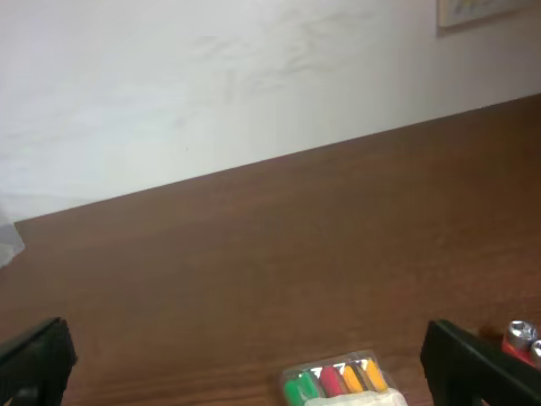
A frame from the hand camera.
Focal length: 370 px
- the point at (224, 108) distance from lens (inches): 23.0
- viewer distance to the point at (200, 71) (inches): 21.7
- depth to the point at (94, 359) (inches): 12.6
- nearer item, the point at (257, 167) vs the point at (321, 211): point at (321, 211)
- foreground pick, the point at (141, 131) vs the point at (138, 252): point at (138, 252)
